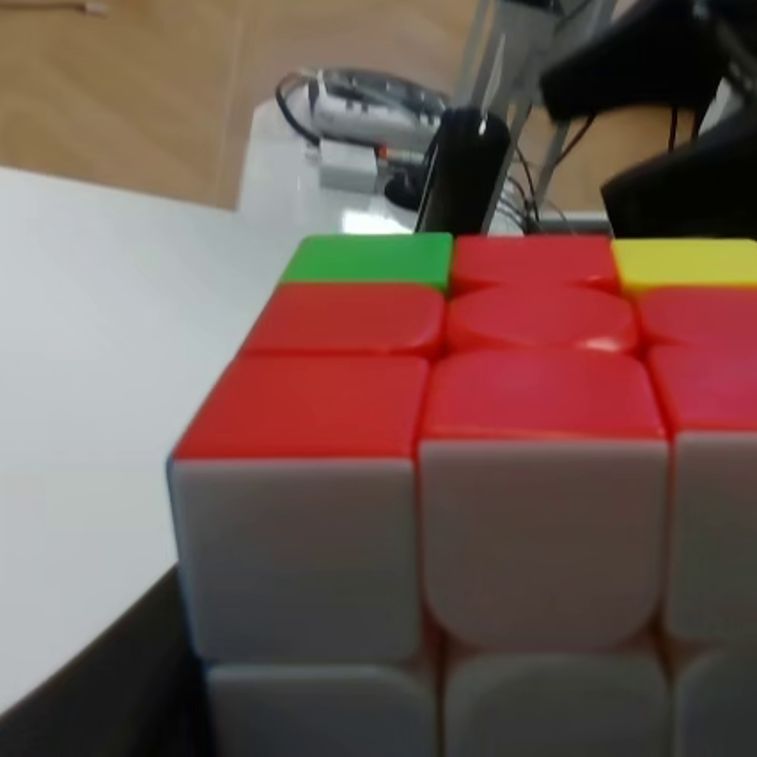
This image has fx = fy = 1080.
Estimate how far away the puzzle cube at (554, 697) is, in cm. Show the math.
Real size ≈ 1.6 cm
Edge pixels: (445, 697), (667, 697)
Size in pixels = 667 − 445 = 222 px
Distance from the camera = focal length × real size / size in pixels = 1080 × 1.6 / 222 = 7.8 cm
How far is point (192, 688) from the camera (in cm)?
7.8
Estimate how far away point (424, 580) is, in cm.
7.7
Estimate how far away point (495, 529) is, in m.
0.075
